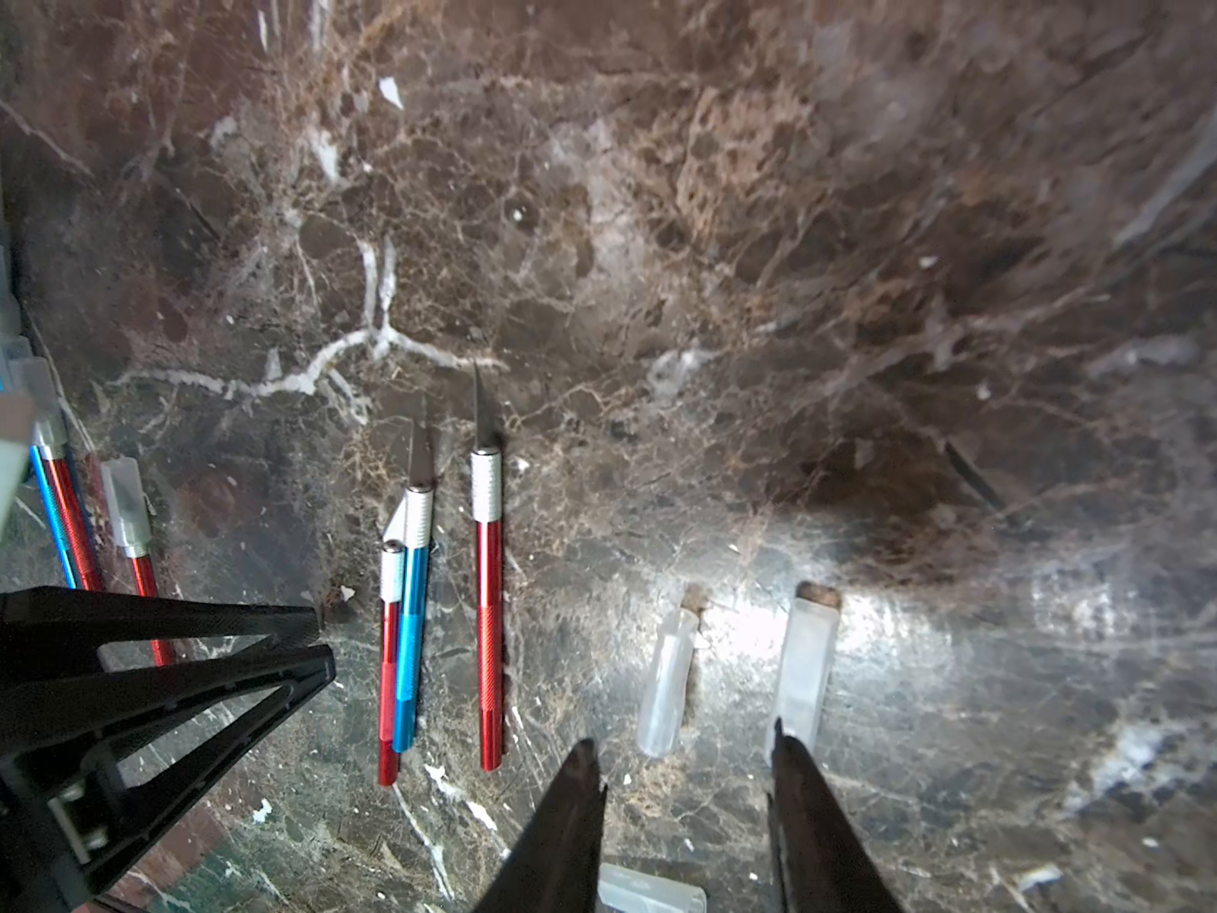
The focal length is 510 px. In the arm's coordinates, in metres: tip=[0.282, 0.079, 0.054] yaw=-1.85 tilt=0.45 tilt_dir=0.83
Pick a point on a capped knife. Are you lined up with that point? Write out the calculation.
Capped knife: pixel (134, 539)
Where the gripper would land: (752, 631)
Error right in the picture ~ -0.307 m
Error up in the picture ~ -0.022 m (measured parallel to the ground, though from here the point appears above the landing spot)
Picture right, in the arm's axes = (cos(yaw), sin(yaw)) = (cos(-1.85), sin(-1.85)) = (-0.276, -0.961)
Picture up, in the arm's axes = (-sin(yaw), cos(yaw)) = (0.961, -0.276)
Move = error right * picture right + error up * picture up = -0.307 * (-0.276, -0.961) + (-0.022) * (0.961, -0.276) = (0.064, 0.301) m
Target = tip + move = (0.282, 0.079) + (0.064, 0.301) = (0.346, 0.380) m
Length of the move = sqrt(0.064**2 + 0.301**2) = 0.308 m
Lined up (within 0.02 m)? 0.308 >= 0.02, so no
